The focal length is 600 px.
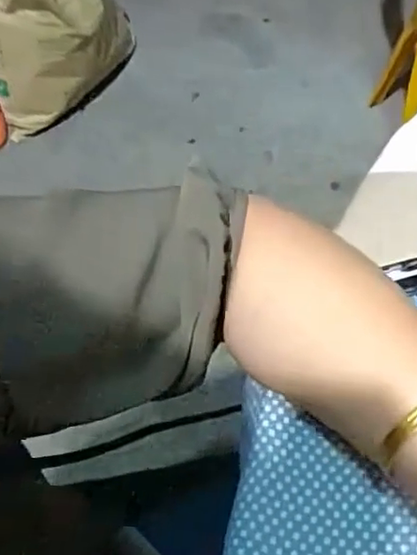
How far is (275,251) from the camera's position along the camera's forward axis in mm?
294

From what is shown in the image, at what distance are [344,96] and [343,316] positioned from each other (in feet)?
5.299

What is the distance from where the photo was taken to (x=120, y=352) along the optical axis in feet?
0.859

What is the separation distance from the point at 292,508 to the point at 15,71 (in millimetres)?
1435

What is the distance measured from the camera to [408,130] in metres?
0.395

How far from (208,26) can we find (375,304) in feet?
5.587

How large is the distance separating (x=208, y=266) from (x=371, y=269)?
3.11 inches

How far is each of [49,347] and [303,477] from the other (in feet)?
0.432

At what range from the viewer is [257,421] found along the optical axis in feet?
0.987

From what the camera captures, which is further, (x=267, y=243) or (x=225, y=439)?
(x=225, y=439)

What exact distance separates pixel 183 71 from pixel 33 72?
0.517m

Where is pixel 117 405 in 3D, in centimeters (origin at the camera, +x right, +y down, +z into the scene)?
(-4.1, 5.9, 28.0)

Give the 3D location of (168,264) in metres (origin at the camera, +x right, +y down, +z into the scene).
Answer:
(-0.017, -0.006, 0.265)

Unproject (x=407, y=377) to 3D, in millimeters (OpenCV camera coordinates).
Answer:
(81, 41, 240)

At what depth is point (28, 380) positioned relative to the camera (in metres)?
0.252

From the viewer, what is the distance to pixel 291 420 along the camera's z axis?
298 mm

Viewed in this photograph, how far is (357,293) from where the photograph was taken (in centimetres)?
27.3

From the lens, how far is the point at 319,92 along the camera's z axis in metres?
1.772

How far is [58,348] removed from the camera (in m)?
0.250
